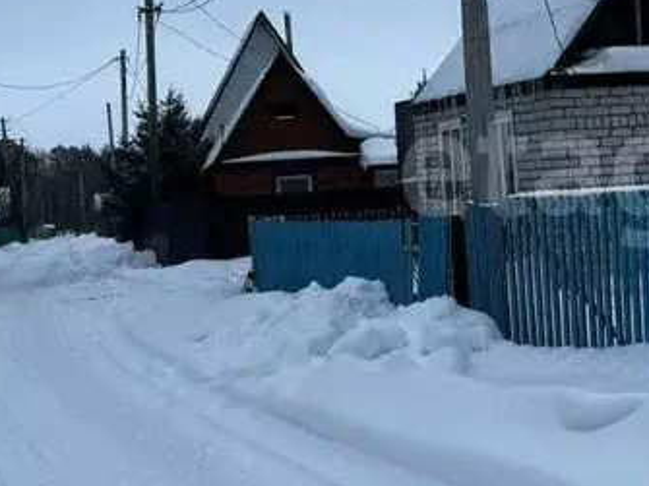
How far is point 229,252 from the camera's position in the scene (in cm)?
3035

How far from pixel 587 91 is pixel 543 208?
4863 millimetres

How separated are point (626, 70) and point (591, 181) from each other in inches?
56.7

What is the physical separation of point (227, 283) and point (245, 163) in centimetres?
1518

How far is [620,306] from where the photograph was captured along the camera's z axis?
9487 mm

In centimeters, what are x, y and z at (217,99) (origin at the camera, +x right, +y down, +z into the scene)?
(-365, -510, 4515)

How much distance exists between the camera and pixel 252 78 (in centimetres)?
4235

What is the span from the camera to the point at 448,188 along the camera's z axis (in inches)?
781

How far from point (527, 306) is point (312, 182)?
85.1 ft

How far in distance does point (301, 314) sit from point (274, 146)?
79.2ft

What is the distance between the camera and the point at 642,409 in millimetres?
6326

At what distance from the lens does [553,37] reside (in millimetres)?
15278

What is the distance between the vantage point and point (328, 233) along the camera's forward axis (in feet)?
50.8

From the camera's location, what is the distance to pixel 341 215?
2498 cm

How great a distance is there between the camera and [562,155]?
14.9 m

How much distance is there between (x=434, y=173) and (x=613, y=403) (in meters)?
13.9

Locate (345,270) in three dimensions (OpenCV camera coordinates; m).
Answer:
(0.27, 0.31, 14.72)

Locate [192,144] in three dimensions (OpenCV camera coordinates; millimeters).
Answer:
(-3995, -3121, 40162)
